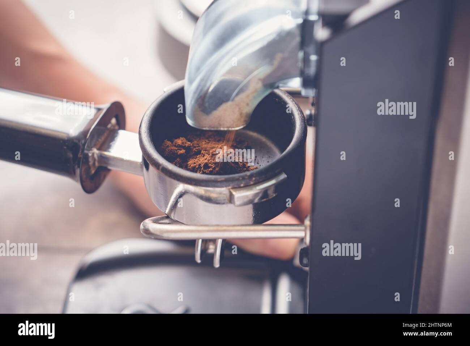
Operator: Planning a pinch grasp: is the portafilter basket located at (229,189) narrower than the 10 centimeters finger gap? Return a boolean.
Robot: True
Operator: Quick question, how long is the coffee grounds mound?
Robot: Looks like 4.5 centimeters.
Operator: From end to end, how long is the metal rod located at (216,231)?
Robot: It's about 7.2 centimeters long.
